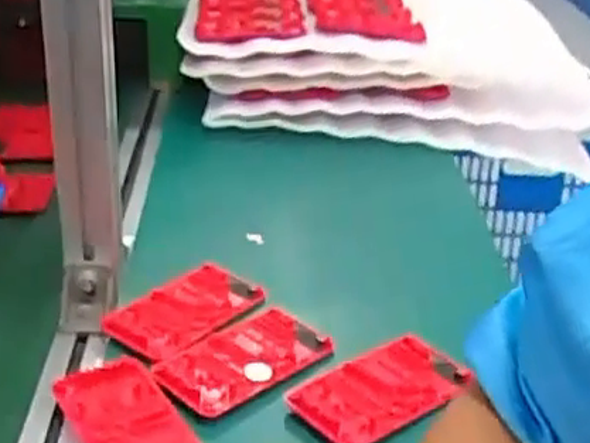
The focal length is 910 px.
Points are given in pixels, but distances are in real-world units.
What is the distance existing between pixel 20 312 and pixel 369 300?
2.034ft

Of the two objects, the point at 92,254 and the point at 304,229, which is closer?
the point at 92,254

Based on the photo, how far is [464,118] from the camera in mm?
982

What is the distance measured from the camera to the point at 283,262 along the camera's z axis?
3.752 feet

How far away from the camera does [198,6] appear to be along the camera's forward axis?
40.57 inches

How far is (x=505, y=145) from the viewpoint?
1.014m

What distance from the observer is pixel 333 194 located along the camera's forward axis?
105.2 centimetres

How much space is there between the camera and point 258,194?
3.396ft

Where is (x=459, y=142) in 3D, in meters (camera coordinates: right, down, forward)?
(0.171, -0.084, 0.988)

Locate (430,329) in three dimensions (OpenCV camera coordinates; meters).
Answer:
(0.182, 0.146, 1.287)

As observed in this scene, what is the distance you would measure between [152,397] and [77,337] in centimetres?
9.8

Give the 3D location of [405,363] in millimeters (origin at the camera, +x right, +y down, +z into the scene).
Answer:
(72, 94, 628)

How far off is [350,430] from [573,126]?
59.2cm

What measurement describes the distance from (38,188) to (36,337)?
0.168 m

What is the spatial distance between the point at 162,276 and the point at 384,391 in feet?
1.959

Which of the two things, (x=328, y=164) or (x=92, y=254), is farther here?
(x=328, y=164)

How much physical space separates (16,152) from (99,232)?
0.949 ft

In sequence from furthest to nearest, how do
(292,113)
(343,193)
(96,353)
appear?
1. (343,193)
2. (292,113)
3. (96,353)

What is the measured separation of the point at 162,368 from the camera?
23.55 inches

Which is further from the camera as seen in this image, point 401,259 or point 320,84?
point 401,259

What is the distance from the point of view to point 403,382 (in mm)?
614

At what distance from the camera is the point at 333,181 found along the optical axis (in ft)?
3.392

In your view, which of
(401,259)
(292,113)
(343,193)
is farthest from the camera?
(401,259)
